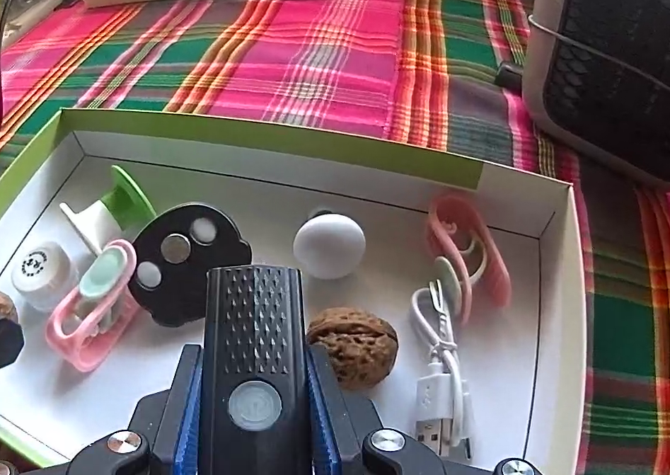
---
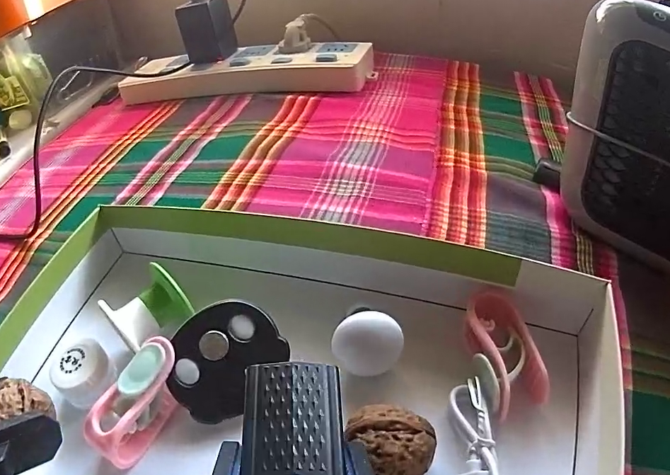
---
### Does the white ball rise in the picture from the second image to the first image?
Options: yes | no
yes

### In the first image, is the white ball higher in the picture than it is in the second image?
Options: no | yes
yes

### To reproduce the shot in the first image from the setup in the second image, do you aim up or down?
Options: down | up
down

